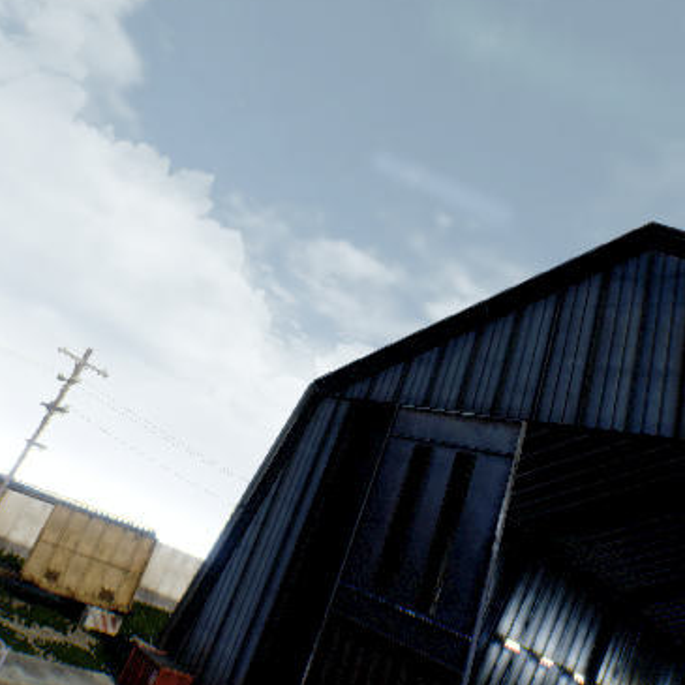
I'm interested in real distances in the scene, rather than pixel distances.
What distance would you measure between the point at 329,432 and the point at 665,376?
36.6 ft

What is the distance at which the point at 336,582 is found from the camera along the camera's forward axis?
18.8m

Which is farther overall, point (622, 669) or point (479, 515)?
point (622, 669)

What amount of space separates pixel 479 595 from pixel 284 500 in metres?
8.17

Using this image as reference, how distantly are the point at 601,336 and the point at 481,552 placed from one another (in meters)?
6.66

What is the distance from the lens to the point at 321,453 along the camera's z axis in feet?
72.3

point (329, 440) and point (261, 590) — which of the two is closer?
point (261, 590)

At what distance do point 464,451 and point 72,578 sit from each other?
21.1m

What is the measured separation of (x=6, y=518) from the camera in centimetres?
3680

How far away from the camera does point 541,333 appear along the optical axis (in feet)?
60.7

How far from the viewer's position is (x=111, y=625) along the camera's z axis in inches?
1200

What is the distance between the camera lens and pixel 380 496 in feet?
63.4

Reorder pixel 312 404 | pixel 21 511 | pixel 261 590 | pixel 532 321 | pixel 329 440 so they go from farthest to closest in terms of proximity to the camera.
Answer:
pixel 21 511, pixel 312 404, pixel 329 440, pixel 261 590, pixel 532 321

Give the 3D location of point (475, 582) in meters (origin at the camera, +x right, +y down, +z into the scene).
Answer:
(3.32, 5.78, 16.17)

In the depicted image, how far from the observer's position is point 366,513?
63.4ft

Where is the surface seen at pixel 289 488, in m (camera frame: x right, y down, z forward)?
(-1.83, 4.90, 22.18)

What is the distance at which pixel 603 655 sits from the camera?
41824mm

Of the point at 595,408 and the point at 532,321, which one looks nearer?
the point at 595,408

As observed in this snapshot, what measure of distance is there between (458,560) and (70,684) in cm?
1150

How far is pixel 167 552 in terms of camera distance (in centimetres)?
4425

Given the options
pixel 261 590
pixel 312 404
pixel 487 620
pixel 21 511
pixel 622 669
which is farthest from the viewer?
pixel 622 669

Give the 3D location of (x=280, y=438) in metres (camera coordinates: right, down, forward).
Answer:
(-2.30, 3.36, 23.30)

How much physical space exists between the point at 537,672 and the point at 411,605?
26.1 meters
